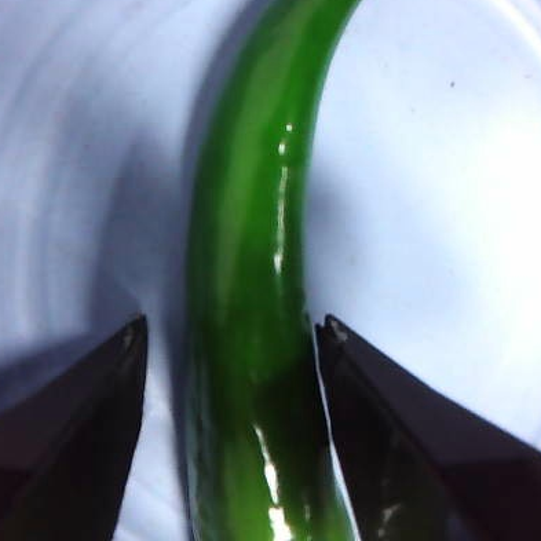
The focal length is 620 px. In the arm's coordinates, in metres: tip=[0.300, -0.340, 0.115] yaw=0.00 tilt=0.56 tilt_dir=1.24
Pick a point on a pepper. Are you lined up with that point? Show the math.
Pepper: at (267, 196)
Where the gripper would land: (234, 337)
Error right in the picture ~ 0.004 m
Error up in the picture ~ 0.028 m
Picture right, in the arm's axes = (cos(yaw), sin(yaw)) = (cos(0.00), sin(0.00)) = (1.000, 0.000)
Picture up, in the arm's axes = (-sin(yaw), cos(yaw)) = (0.000, 1.000)
Move = error right * picture right + error up * picture up = 0.004 * (1.000, 0.000) + 0.028 * (0.000, 1.000) = (0.004, 0.028) m
New position = tip + move = (0.300, -0.340) + (0.004, 0.028) = (0.304, -0.312) m
Distance to move = sqrt(0.004**2 + 0.028**2) = 0.028 m
Lined up (within 0.02 m)? 0.028 >= 0.02, so no
